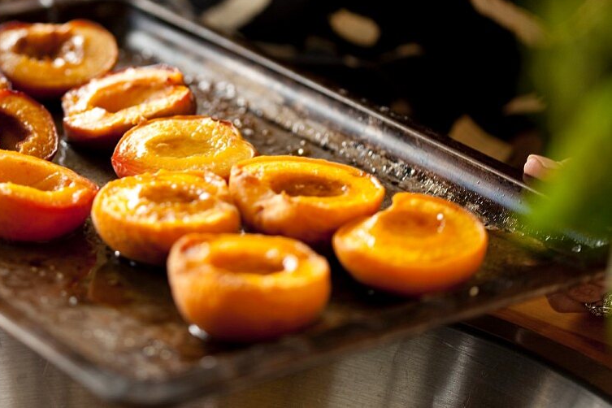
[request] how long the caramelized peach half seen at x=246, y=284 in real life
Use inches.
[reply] It measures roughly 2.6 inches.
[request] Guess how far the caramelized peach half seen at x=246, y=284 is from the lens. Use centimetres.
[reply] The caramelized peach half seen at x=246, y=284 sits about 67.7 centimetres away.
